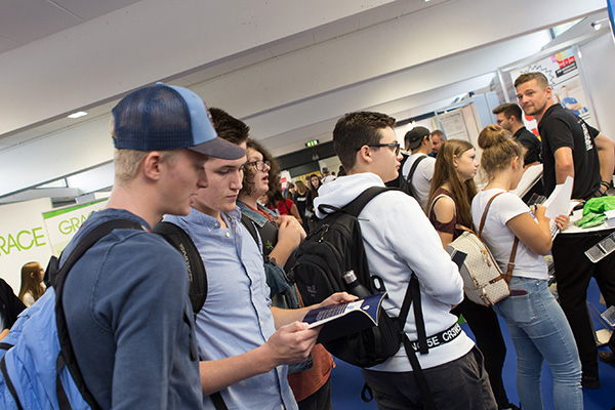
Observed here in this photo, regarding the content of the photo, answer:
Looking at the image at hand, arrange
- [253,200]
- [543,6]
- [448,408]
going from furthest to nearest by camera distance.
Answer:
[543,6]
[253,200]
[448,408]

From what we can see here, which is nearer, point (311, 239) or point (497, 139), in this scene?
point (311, 239)

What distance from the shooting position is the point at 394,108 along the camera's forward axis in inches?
494

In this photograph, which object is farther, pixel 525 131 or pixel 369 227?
pixel 525 131

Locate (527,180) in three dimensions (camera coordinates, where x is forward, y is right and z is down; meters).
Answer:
(3.20, 1.75, -0.19)

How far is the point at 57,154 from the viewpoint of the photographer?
7.73 meters

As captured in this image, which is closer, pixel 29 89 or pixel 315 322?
pixel 315 322

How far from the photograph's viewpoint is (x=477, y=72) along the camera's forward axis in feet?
31.0

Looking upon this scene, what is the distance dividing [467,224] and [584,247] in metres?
0.69

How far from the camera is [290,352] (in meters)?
1.04

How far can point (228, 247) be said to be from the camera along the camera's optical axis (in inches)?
51.7

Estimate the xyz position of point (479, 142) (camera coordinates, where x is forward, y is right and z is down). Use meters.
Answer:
(2.41, 1.03, -0.37)

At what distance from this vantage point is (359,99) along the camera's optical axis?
30.6ft

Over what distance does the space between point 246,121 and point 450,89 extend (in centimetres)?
642

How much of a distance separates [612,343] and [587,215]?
0.90 metres

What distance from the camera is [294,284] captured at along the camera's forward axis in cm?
194

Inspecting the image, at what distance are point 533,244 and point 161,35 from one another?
13.0ft

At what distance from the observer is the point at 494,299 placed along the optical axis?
2037 millimetres

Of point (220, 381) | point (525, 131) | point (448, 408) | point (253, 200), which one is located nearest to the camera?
point (220, 381)

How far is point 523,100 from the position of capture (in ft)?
10.3

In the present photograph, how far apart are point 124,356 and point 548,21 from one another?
6.85m

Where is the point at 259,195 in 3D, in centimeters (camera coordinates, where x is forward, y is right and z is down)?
(216, -25, -5)

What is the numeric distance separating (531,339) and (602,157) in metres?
2.22
